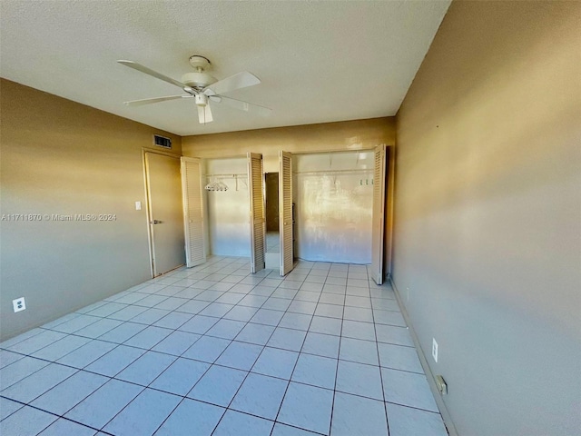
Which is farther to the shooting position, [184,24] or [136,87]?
[136,87]

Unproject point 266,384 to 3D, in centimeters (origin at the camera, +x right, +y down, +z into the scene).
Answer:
(-18, 125, 171)

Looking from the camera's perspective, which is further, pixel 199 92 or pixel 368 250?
pixel 368 250

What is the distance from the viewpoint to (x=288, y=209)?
4.03 meters

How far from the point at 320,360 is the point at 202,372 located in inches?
38.0

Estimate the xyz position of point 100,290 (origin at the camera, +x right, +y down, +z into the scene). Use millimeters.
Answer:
(-2597, 985, 3121)

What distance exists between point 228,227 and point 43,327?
10.3ft

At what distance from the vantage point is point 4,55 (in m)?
1.89

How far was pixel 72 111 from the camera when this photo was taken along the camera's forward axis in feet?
9.13

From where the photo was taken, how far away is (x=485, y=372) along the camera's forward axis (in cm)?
102

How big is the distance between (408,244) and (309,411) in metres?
1.87

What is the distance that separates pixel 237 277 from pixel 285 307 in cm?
138

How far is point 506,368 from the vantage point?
34.6 inches

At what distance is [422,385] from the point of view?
1.68 m

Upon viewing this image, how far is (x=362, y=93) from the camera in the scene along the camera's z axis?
2742mm

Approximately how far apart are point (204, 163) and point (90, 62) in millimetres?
3043

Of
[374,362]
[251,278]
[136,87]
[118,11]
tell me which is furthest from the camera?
[251,278]

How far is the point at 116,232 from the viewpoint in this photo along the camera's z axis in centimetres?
334

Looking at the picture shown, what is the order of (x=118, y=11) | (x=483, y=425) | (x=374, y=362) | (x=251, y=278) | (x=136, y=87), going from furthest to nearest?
(x=251, y=278) → (x=136, y=87) → (x=374, y=362) → (x=118, y=11) → (x=483, y=425)

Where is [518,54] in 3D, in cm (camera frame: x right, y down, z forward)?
(82, -59, 82)

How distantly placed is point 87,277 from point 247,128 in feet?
10.7

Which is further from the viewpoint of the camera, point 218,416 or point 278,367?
point 278,367

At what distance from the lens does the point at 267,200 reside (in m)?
4.39
